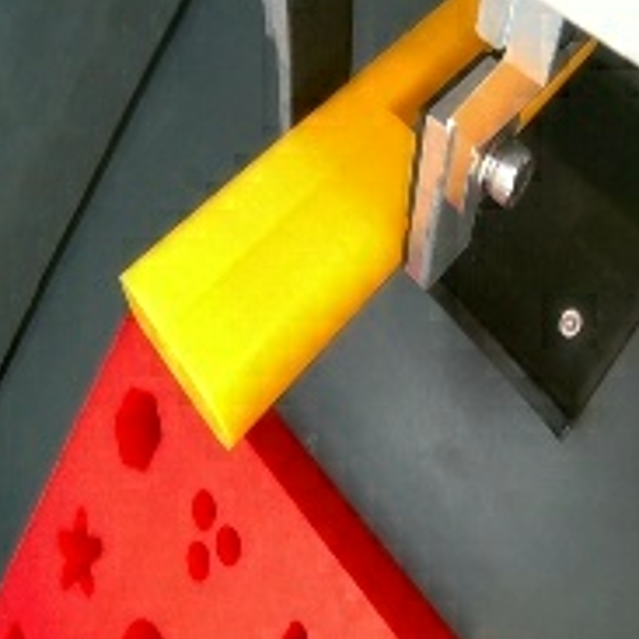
Tell me if the surface at (567, 165) is nearer to the camera than 20 centimetres. Nope.
Depth estimate for the surface at (623, 26), please. A rough figure will do. 6 centimetres.
Which one is more distant from the lens: the surface at (626, 113) or the surface at (378, 392)? The surface at (378, 392).
the depth at the surface at (228, 487)? A rough figure will do. 29 centimetres.
How far is the surface at (567, 165) to the surface at (228, 487)? A rough figure will do. 21 centimetres.
Find the distance between the surface at (378, 392) and the surface at (535, 445). A rough figure will do. 8 centimetres.
I'd like to know the distance between the surface at (623, 26) and the surface at (626, 113). A rough figure will do. 20 centimetres.
